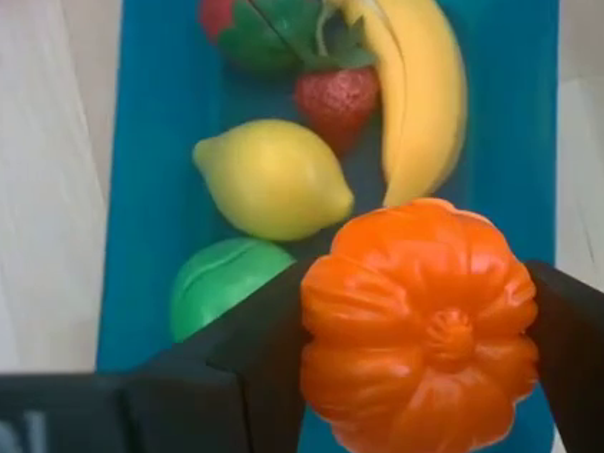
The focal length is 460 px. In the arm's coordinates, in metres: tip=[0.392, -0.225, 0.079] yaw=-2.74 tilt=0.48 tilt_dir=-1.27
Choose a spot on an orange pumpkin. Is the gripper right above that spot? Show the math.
Orange pumpkin: at (418, 375)
Going straight down, the gripper lands at: (408, 286)
Gap right in the image ~ -0.003 m
Gap up in the image ~ -0.014 m
Image right, in the arm's axes = (cos(yaw), sin(yaw)) = (cos(-2.74), sin(-2.74)) = (-0.920, -0.391)
Image up, in the arm's axes = (-sin(yaw), cos(yaw)) = (0.391, -0.920)
Move = gap right * image right + gap up * image up = -0.003 * (-0.920, -0.391) + (-0.014) * (0.391, -0.920) = (-0.003, 0.014) m
New position = tip + move = (0.392, -0.225) + (-0.003, 0.014) = (0.389, -0.211) m
Distance to move = sqrt((-0.003)**2 + 0.014**2) = 0.014 m
Lined up (within 0.02 m)? 0.014 < 0.02, so yes
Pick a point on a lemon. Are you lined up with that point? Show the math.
Lemon: at (269, 167)
Going straight down, the gripper lands at: (408, 286)
Gap right in the image ~ -0.040 m
Gap up in the image ~ 0.038 m
Image right, in the arm's axes = (cos(yaw), sin(yaw)) = (cos(-2.74), sin(-2.74)) = (-0.920, -0.391)
Image up, in the arm's axes = (-sin(yaw), cos(yaw)) = (0.391, -0.920)
Move = gap right * image right + gap up * image up = -0.040 * (-0.920, -0.391) + 0.038 * (0.391, -0.920) = (0.052, -0.019) m
New position = tip + move = (0.392, -0.225) + (0.052, -0.019) = (0.444, -0.244) m
Distance to move = sqrt(0.052**2 + (-0.019)**2) = 0.055 m
Lined up (within 0.02 m)? 0.055 >= 0.02, so no
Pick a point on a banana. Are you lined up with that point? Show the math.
Banana: at (412, 42)
Going straight down, the gripper lands at: (408, 286)
Gap right in the image ~ 0.009 m
Gap up in the image ~ 0.085 m
Image right, in the arm's axes = (cos(yaw), sin(yaw)) = (cos(-2.74), sin(-2.74)) = (-0.920, -0.391)
Image up, in the arm's axes = (-sin(yaw), cos(yaw)) = (0.391, -0.920)
Move = gap right * image right + gap up * image up = 0.009 * (-0.920, -0.391) + 0.085 * (0.391, -0.920) = (0.025, -0.082) m
New position = tip + move = (0.392, -0.225) + (0.025, -0.082) = (0.417, -0.307) m
Distance to move = sqrt(0.025**2 + (-0.082)**2) = 0.086 m
Lined up (within 0.02 m)? 0.086 >= 0.02, so no
